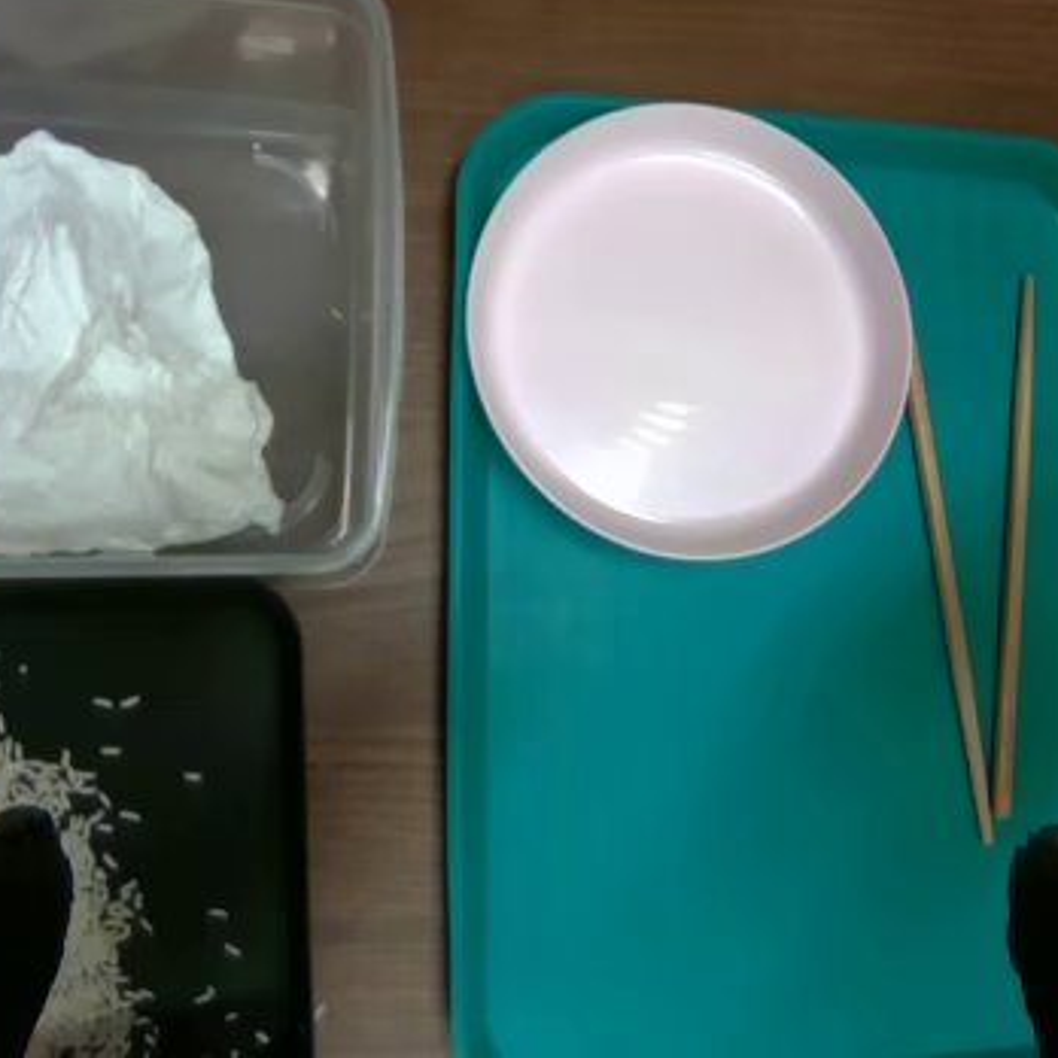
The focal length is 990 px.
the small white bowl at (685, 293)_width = 18.8cm.
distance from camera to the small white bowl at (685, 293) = 41.5cm.
